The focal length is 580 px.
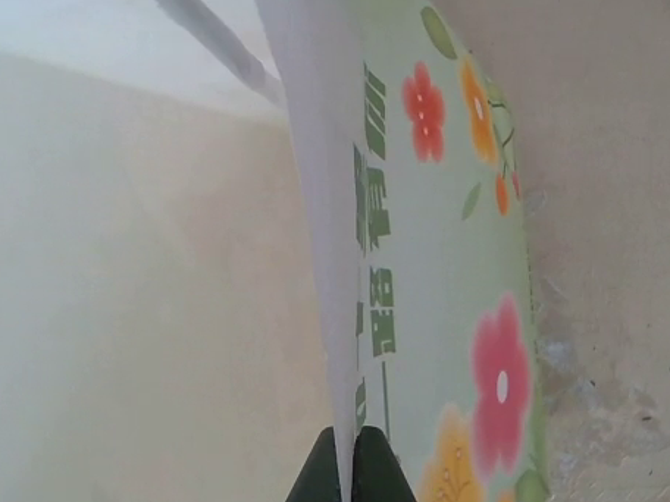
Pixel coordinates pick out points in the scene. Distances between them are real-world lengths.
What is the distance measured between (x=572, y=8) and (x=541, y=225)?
0.431 feet

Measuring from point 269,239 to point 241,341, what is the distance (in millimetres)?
68

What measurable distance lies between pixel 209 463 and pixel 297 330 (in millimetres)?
105

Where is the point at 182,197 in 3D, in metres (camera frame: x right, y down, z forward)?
(-0.098, -0.034, 0.374)

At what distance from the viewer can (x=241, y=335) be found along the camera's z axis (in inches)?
14.57

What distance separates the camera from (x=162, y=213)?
379 millimetres

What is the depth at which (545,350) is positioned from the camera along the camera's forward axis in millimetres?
344

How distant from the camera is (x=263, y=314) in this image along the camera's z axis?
0.37m

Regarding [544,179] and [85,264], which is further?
[85,264]

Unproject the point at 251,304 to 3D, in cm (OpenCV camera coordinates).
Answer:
(-5.3, 3.4, 36.8)

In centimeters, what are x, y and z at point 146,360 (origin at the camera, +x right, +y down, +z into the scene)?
(-12.4, 7.2, 38.2)

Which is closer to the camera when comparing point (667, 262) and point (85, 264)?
point (667, 262)

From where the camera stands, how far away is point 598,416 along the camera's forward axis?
13.33 inches

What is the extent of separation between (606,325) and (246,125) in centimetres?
24.9

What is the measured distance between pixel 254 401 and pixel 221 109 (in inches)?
7.30

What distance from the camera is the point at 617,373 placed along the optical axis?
13.27 inches

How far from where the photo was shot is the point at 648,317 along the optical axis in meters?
0.34

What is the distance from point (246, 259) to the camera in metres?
0.37

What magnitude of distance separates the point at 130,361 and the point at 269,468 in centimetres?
11.6

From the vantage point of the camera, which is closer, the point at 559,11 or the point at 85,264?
the point at 559,11

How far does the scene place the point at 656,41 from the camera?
0.34 m
